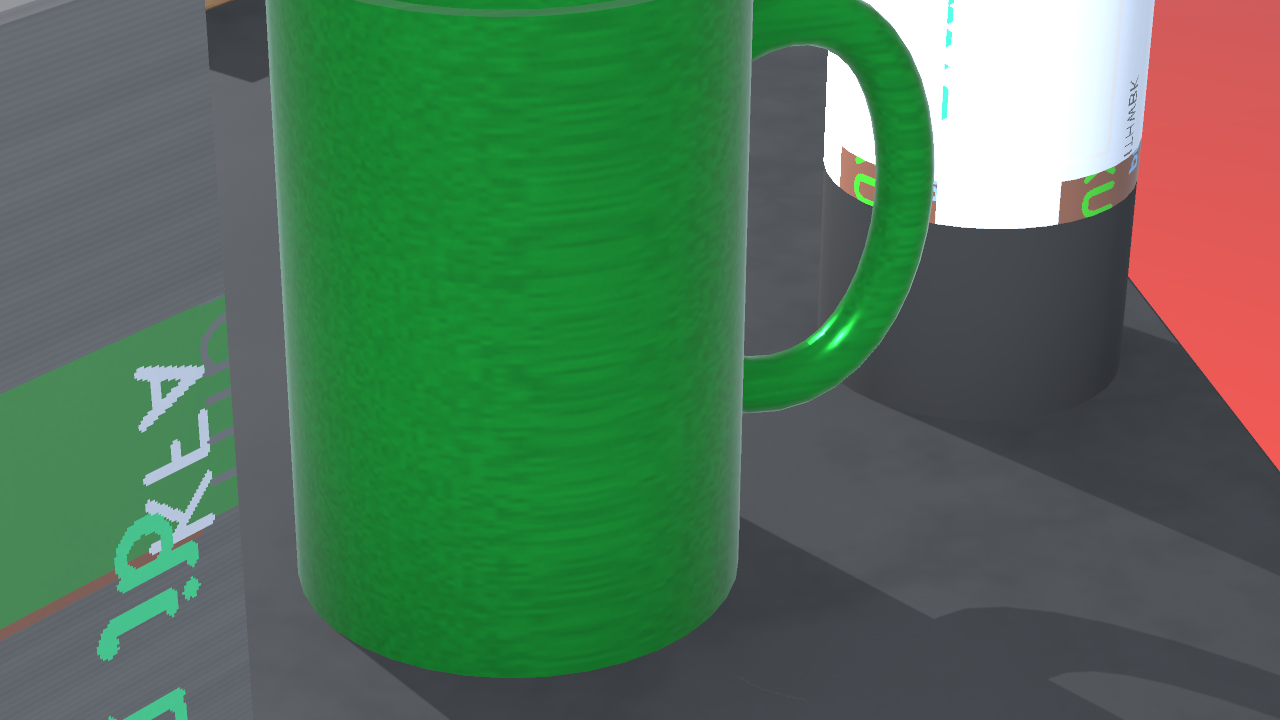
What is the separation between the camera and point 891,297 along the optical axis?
19.10 inches

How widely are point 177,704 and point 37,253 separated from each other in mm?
56

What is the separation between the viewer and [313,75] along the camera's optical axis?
421 mm

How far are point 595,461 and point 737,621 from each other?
0.156 ft

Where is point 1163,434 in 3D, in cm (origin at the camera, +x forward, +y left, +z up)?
(53.0, -9.9, -1.4)

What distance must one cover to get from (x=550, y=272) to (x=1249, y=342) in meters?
2.26

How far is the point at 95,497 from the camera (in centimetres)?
26.8

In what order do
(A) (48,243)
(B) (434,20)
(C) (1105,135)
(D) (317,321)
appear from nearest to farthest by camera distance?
(A) (48,243) < (B) (434,20) < (D) (317,321) < (C) (1105,135)

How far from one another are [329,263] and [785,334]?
15.3 cm

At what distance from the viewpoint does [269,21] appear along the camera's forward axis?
1.422 ft

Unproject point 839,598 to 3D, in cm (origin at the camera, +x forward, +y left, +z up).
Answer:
(47.7, -3.4, -4.0)

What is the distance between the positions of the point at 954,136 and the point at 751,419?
0.222ft

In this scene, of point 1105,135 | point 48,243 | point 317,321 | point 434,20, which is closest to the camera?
point 48,243

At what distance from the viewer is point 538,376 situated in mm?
430

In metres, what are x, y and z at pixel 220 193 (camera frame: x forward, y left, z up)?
(0.626, 0.093, 0.037)

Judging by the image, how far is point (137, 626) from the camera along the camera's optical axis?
0.912 feet

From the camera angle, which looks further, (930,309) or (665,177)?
(930,309)

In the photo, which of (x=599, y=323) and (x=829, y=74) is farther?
(x=829, y=74)

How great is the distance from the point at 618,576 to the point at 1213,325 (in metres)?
2.26

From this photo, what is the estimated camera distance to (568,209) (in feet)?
1.37

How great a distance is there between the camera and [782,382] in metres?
0.49

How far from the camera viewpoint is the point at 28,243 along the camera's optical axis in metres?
0.25

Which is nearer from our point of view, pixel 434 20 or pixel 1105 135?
pixel 434 20
